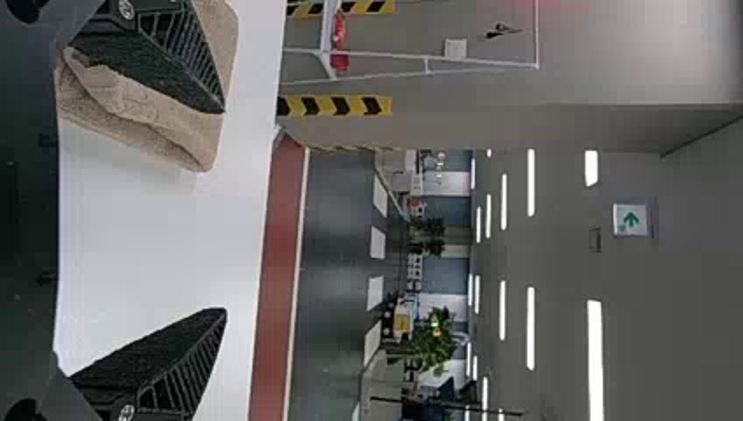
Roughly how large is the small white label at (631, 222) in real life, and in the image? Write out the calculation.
Real size ≈ 23.7 cm
Endpoints: (631, 204), (631, 235)
Size in the image = 235 − 204 = 31 px
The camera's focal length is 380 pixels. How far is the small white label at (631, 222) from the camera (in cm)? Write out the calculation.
Distance = focal length × real size ÷ size in the image = 380 × 23.7 ÷ 31 = 290.5 cm
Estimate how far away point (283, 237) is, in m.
2.867
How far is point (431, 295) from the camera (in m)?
13.237
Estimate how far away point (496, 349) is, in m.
8.618
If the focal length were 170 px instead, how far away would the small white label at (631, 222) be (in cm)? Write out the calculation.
Distance = focal length × real size ÷ size in the image = 170 × 23.7 ÷ 31 = 130.0 cm
